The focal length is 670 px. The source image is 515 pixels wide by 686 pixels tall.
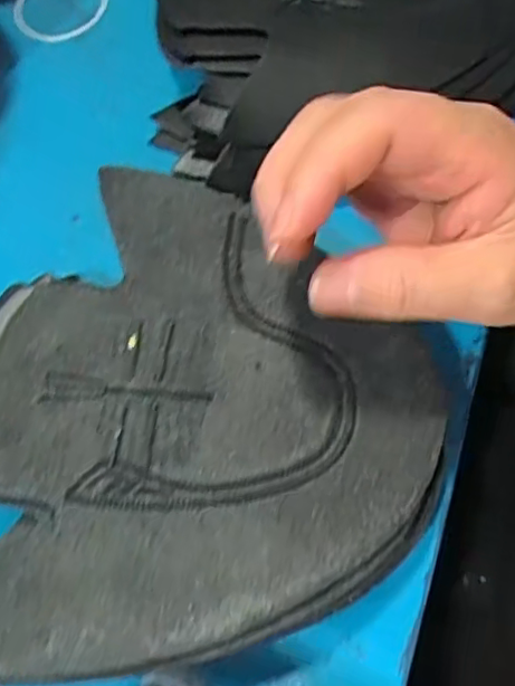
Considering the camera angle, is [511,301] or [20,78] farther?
[20,78]

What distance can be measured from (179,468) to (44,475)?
0.050 meters

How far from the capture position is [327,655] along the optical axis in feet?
0.827

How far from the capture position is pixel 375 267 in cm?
20.5

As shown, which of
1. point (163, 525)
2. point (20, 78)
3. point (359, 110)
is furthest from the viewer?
point (20, 78)

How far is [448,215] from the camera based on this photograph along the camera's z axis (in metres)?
0.208

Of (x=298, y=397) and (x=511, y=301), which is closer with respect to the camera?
(x=511, y=301)

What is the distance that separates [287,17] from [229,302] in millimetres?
149

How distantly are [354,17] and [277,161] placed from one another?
0.525 feet

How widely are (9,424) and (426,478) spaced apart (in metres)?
0.156

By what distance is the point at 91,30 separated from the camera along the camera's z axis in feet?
1.255

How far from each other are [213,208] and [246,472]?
4.48 inches

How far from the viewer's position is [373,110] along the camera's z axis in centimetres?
18.4

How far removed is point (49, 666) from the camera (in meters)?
0.211

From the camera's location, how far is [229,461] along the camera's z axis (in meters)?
0.243

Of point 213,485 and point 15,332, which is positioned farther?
point 15,332

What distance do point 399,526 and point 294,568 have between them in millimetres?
40

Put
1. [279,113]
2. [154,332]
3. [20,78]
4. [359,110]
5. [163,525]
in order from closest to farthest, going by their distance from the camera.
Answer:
1. [359,110]
2. [163,525]
3. [154,332]
4. [279,113]
5. [20,78]

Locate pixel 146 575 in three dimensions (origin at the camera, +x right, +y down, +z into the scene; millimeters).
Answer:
(-38, 81, 228)

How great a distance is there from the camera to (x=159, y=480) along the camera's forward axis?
0.241 m

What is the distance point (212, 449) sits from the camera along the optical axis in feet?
0.804

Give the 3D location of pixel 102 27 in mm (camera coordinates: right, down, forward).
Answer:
(-89, -180, 382)

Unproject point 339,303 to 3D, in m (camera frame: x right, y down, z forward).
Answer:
(0.025, -0.012, 0.209)
